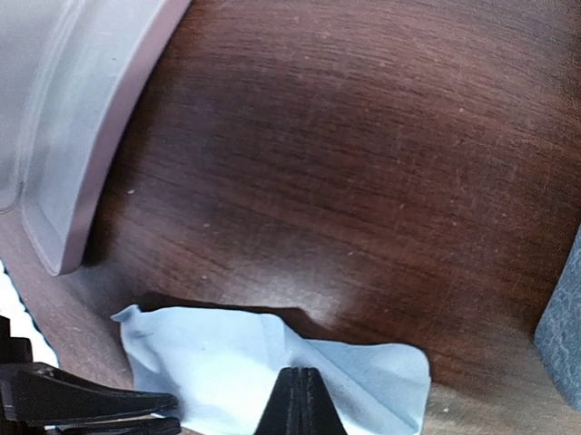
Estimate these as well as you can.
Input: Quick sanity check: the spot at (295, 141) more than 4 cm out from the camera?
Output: Yes
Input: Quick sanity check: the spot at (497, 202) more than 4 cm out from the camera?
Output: Yes
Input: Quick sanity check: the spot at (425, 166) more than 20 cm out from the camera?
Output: No
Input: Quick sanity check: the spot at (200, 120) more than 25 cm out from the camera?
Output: No
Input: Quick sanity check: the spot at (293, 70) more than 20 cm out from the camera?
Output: No
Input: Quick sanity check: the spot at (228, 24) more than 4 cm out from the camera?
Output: Yes
